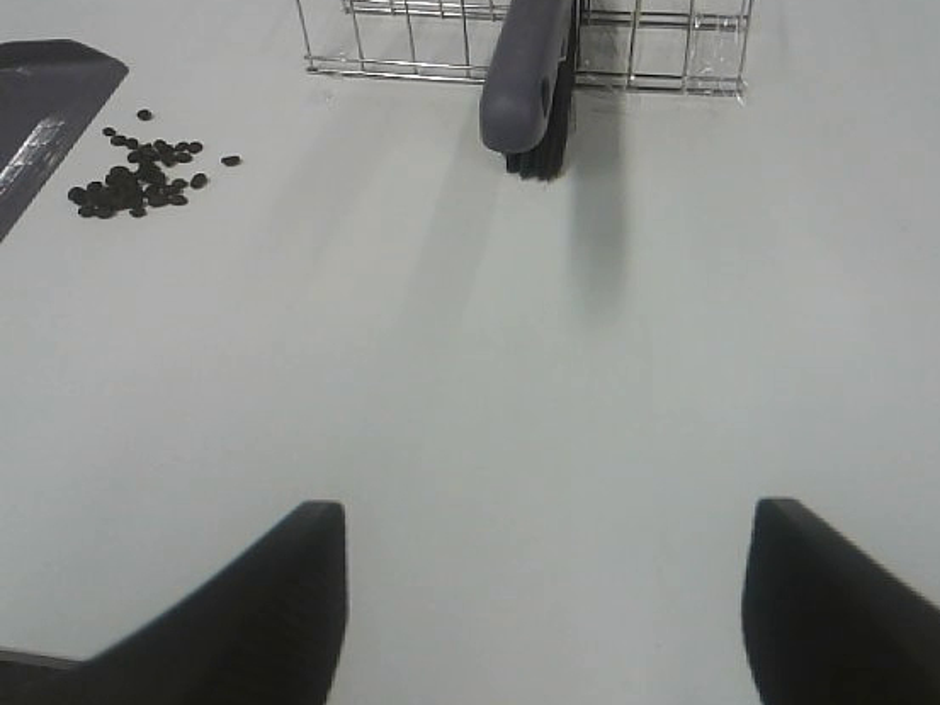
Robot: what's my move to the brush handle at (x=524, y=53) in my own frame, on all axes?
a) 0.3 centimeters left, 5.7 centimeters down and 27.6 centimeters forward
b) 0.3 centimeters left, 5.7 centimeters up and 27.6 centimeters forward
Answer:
b
